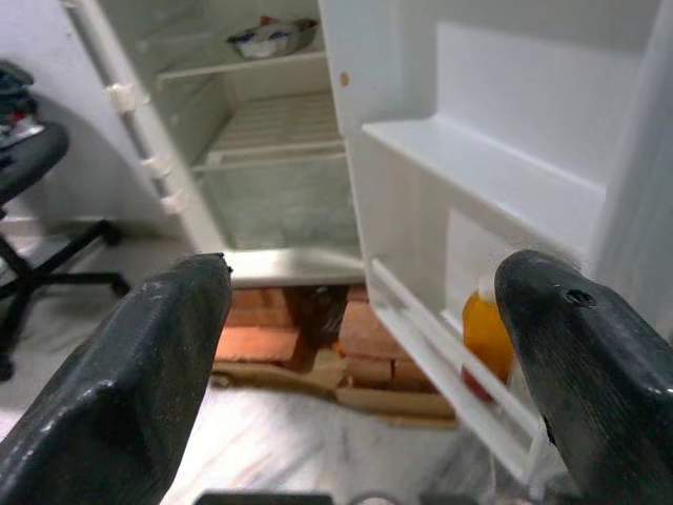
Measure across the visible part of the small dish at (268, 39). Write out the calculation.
True span ≈ 13.6 cm
Edge pixels: (231, 45), (315, 33)
Span in the image = sqrt((315 - 231)^2 + (45 - 33)^2) = 85 px
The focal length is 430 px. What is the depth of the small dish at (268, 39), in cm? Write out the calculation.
Distance from the camera = focal length * true span / span in the image = 430 * 13.6 / 85 = 68.8 cm
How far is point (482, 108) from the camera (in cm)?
41.0
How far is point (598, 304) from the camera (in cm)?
7.0
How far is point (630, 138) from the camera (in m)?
0.211
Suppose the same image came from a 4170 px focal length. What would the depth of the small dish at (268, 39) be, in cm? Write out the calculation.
Distance from the camera = focal length * true span / span in the image = 4170 * 13.6 / 85 = 667.2 cm
